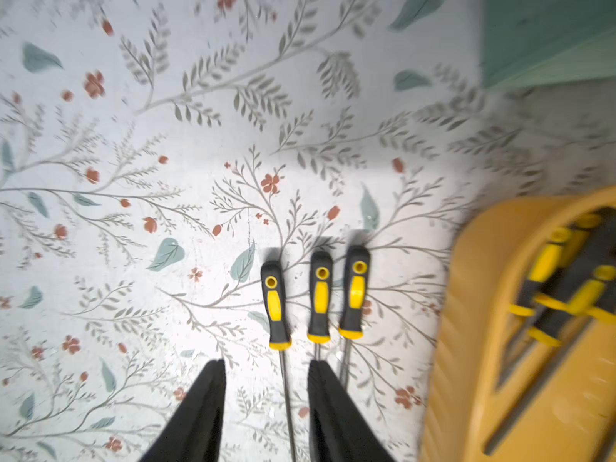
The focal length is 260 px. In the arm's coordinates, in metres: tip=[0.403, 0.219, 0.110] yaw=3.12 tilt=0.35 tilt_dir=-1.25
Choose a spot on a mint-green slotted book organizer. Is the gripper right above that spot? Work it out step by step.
Mint-green slotted book organizer: pixel (549, 41)
Where the gripper would land: (286, 284)
Gap right in the picture ≈ 0.120 m
Gap up in the picture ≈ 0.127 m
Picture right, in the arm's axes = (cos(yaw), sin(yaw)) = (cos(3.12), sin(3.12)) = (-1.000, 0.022)
Picture up, in the arm's axes = (-sin(yaw), cos(yaw)) = (-0.022, -1.000)
Move = gap right × picture right + gap up × picture up = 0.120 × (-1.000, 0.022) + 0.127 × (-0.022, -1.000) = (-0.123, -0.124) m
Goal = tip + move = (0.403, 0.219) + (-0.123, -0.124) = (0.280, 0.095) m
Distance to move = √((-0.123)² + (-0.124)²) = 0.175 m
Lined up (within 0.02 m)? 0.175 ≥ 0.02, so no
